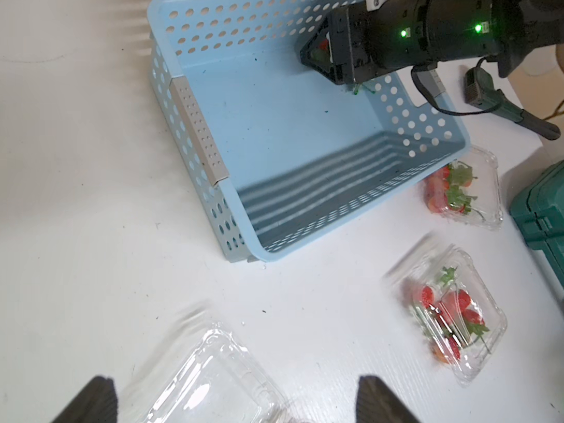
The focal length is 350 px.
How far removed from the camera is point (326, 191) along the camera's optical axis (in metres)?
0.391

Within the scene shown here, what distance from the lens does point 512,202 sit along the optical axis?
0.548 metres

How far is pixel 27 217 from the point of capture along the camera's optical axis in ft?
0.802

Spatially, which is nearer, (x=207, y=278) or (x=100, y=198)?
(x=100, y=198)

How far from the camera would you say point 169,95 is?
28.6cm

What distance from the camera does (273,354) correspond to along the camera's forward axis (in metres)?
0.317

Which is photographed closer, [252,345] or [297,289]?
[252,345]

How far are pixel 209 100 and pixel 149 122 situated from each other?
69mm

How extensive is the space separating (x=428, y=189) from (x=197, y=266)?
31.3 centimetres

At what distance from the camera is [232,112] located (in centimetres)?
35.8

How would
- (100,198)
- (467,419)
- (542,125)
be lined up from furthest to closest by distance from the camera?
(542,125) → (467,419) → (100,198)

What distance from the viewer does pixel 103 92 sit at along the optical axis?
0.974 feet

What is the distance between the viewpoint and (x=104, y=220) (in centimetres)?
27.2

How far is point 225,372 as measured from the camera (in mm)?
292

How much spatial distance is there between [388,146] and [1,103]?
1.354 ft

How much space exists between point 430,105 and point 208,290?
1.015ft

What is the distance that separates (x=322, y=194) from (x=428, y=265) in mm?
158

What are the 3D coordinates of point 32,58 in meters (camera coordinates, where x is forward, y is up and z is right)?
(0.273, 0.126, -0.219)

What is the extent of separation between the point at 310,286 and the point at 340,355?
67 mm

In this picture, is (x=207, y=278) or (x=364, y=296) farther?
(x=364, y=296)

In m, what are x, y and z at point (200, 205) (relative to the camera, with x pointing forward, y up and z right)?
(0.317, 0.005, -0.078)

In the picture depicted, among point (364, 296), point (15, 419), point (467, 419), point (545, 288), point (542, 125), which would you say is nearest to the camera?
point (15, 419)

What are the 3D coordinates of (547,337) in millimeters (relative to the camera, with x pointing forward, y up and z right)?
(510, -152, 341)
